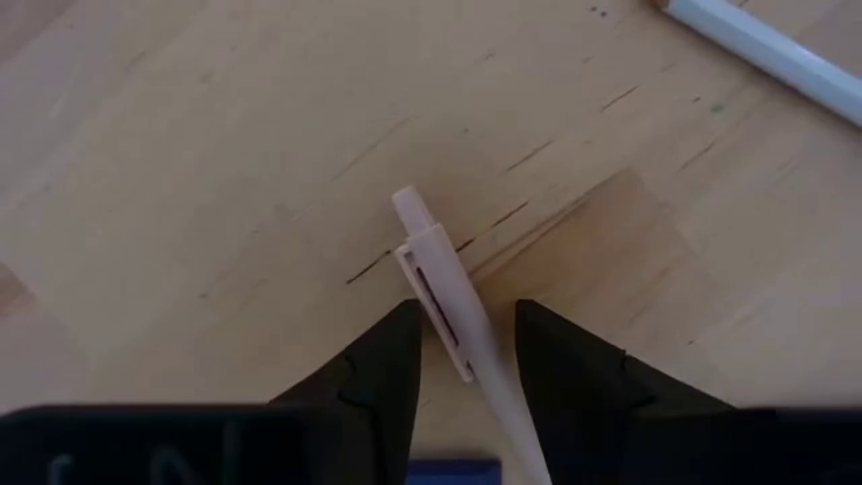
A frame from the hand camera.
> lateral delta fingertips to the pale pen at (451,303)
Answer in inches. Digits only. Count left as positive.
+0.2
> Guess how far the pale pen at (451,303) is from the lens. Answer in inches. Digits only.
4.3
